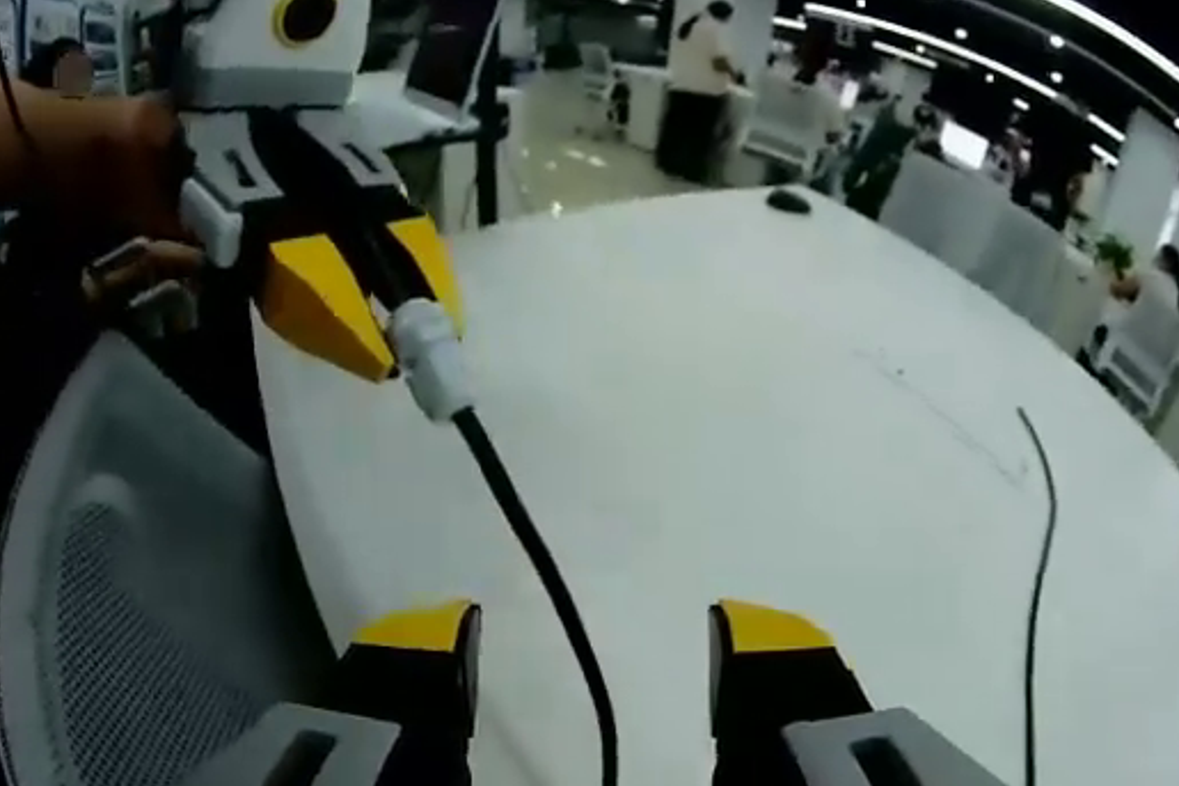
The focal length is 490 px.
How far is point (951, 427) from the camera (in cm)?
41.5
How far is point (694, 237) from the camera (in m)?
0.700
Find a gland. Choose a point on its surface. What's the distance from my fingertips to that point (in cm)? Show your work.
Where the fingertips would meet: at (589, 593), depth ≈ 12.5 cm
Gland: at (424, 356), depth ≈ 12.9 cm
Ahead = object depth - fingertip depth = 12.9 - 12.5 = 0.4 cm
Right of the fingertips ≈ -4.6 cm
Down from the fingertips ≈ -6.6 cm
Straight-line distance = sqrt(ahead^2 + right^2 + down^2) = sqrt(0.4^2 + (-4.6)^2 + (-6.6)^2) = 8.1 cm
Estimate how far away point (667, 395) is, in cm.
41.6
